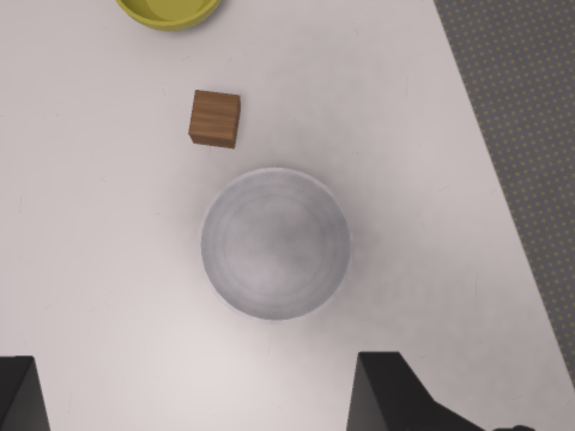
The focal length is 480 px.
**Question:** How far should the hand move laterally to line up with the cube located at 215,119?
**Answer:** My estimate is 0.005 metres to the right.

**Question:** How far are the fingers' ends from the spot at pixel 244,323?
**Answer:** Looks like 0.268 metres.

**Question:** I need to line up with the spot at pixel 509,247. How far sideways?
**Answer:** Roughly 0.226 metres to the right for the spot at pixel 509,247.

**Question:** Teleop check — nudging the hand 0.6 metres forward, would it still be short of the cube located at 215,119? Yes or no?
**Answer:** No.

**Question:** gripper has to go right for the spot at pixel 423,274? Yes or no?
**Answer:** Yes.

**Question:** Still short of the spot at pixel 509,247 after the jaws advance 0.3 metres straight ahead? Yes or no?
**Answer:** No.

